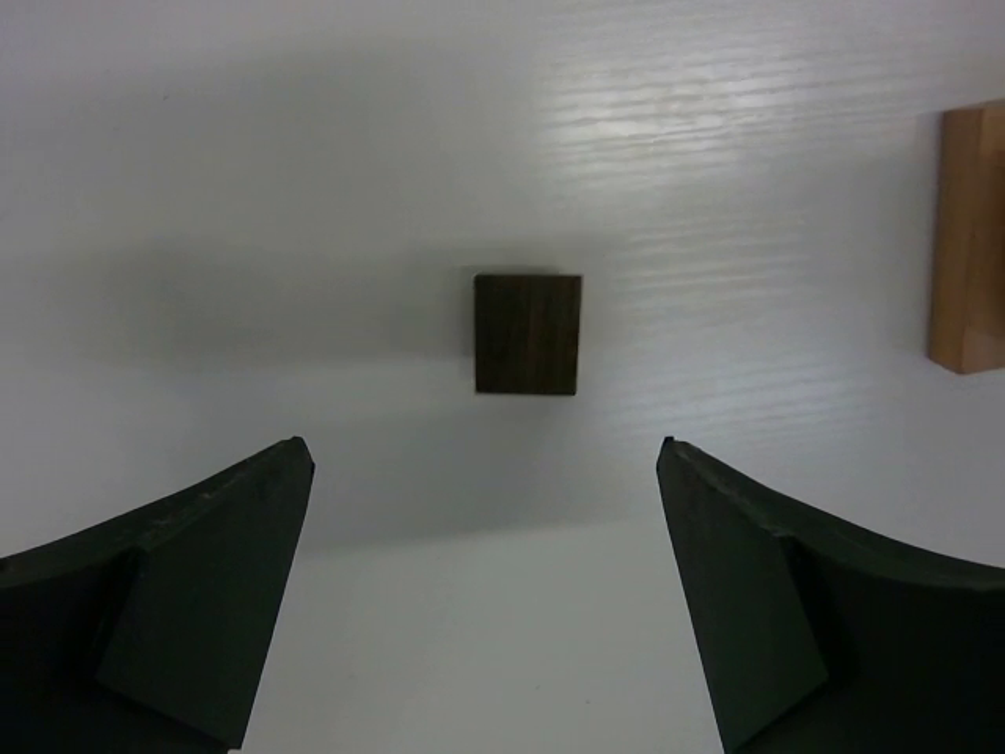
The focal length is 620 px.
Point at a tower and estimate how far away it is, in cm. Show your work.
Location: (974, 236)
Edges: (965, 109), (965, 373)
Size in the image = 373 − 109 = 264 px
Actual size ≈ 7.4 cm
Distance = focal length × actual size ÷ size in the image = 620 × 7.4 ÷ 264 = 17.4 cm
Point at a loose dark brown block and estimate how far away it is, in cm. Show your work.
Location: (526, 333)
Edges: (527, 274), (527, 395)
Size in the image = 395 − 274 = 121 px
Actual size ≈ 3.4 cm
Distance = focal length × actual size ÷ size in the image = 620 × 3.4 ÷ 121 = 17.4 cm
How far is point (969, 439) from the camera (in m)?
0.20
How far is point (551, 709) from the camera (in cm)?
24.4
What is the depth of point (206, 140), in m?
0.17
